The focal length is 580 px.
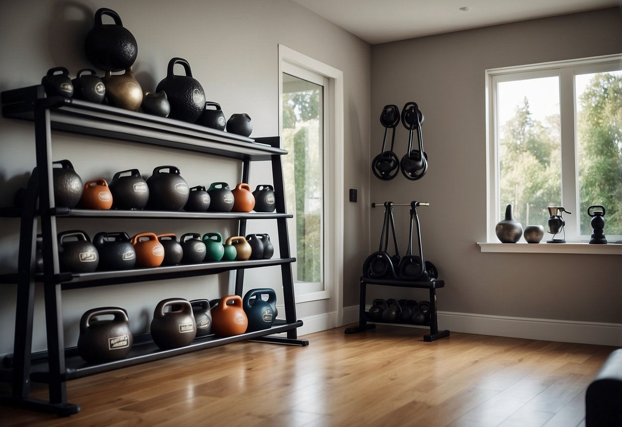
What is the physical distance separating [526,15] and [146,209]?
3427 millimetres

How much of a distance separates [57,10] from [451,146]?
3332 mm

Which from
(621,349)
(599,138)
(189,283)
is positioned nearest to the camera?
(621,349)

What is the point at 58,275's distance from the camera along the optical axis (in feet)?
7.94

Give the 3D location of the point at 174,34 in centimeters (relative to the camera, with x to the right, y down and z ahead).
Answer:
(-82, -107, 348)

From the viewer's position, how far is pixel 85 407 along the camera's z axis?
2.48 meters

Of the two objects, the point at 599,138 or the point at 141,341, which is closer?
the point at 141,341

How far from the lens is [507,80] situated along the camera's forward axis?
16.2 ft

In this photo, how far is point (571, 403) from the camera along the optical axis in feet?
8.75

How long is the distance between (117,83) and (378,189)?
3.06m

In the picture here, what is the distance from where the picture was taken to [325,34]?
4.86 meters

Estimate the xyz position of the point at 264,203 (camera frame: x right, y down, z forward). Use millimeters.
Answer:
(-301, -64, 3748)

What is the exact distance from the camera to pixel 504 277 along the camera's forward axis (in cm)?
476

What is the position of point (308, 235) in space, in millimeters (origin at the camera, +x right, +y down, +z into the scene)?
(-17, 182, 4754)

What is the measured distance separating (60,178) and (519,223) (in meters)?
3.58

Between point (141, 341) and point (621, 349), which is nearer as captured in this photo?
point (621, 349)

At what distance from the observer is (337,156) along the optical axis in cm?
498

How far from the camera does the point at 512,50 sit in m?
4.82

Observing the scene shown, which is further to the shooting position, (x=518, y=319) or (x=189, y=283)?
(x=518, y=319)

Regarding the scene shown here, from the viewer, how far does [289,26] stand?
14.6 ft

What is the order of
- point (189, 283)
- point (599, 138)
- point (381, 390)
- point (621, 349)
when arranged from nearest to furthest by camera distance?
1. point (621, 349)
2. point (381, 390)
3. point (189, 283)
4. point (599, 138)

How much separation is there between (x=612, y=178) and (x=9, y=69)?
415 cm

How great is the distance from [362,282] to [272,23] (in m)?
2.15
